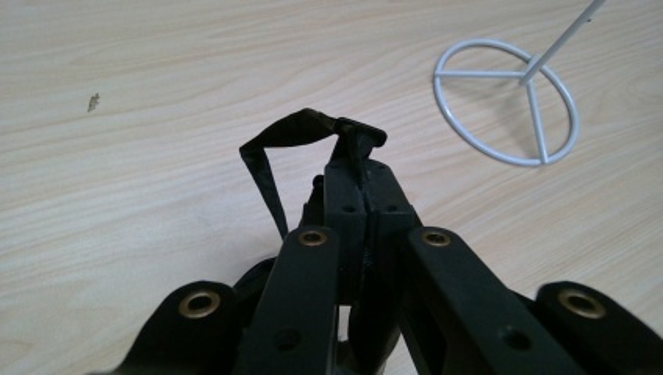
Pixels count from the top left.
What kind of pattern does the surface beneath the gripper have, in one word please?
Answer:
Woodgrain
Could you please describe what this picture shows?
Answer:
A black jointed gripper is seen over a pale surface, with a black strap-like loop at its tip and a white wire stand with a round base nearby.
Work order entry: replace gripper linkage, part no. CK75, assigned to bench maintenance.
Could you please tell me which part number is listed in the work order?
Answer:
The part number listed is CK75.
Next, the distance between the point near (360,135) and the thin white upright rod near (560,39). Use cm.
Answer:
21.5
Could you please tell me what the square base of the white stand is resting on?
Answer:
The base of the white stand is actually round, and it rests on a pale surface.
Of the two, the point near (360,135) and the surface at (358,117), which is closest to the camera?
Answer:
point near (360,135)
